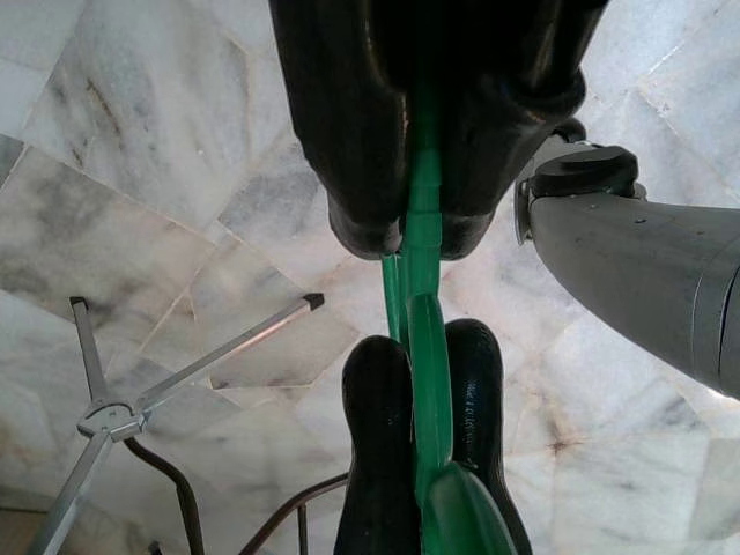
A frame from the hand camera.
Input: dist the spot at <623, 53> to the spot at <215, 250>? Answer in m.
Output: 0.684 m
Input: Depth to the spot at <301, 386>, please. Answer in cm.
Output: 91.7 cm
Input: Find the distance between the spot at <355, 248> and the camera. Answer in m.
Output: 0.091 m
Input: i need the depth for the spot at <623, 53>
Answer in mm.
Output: 615 mm
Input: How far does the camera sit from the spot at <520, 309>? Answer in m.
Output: 0.804 m
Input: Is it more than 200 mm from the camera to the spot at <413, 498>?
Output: no
